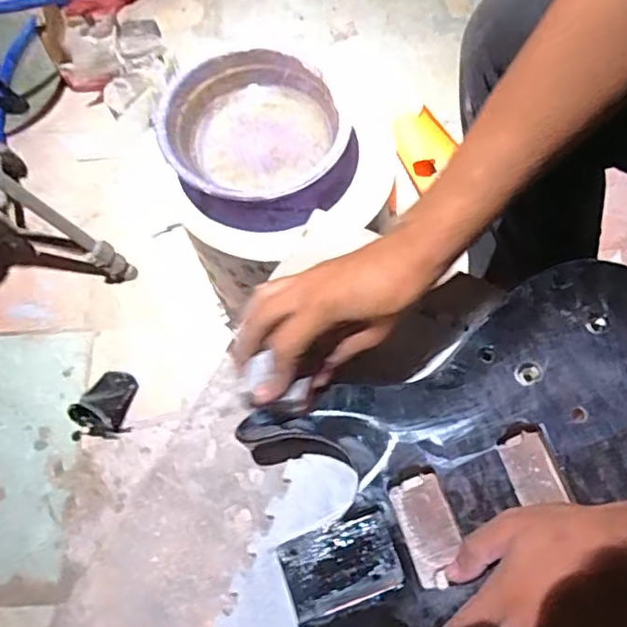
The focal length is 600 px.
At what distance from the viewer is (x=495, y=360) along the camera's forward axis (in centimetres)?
45.9

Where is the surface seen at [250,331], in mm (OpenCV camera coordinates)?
(-42, 14, 433)

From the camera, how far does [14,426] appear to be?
3.190 feet

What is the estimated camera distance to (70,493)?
36.39 inches

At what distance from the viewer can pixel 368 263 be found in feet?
1.371

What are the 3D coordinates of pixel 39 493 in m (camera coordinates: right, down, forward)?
(-0.389, 0.264, 0.924)

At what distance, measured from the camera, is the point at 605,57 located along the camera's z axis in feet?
1.114

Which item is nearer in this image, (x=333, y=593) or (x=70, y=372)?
(x=333, y=593)

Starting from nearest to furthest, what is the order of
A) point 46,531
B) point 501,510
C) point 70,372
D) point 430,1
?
point 501,510
point 46,531
point 70,372
point 430,1

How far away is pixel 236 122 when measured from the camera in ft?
2.385

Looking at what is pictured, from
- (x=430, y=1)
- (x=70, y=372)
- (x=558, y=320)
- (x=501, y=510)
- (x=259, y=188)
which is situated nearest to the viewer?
(x=501, y=510)

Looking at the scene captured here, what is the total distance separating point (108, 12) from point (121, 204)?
17.36 inches

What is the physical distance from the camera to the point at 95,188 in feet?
3.682

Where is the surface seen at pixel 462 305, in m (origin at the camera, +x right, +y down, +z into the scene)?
(0.143, -0.007, 0.555)

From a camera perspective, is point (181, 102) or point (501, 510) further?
point (181, 102)

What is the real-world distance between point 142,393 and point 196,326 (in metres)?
0.134

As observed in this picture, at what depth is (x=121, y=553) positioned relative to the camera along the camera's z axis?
0.483 metres

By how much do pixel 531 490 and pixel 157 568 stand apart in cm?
29.3

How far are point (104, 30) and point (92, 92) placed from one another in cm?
11.8

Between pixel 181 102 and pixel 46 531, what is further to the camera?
pixel 46 531

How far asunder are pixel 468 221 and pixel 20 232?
847 millimetres

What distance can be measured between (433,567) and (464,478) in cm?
6.7

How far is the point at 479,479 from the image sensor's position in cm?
41.9
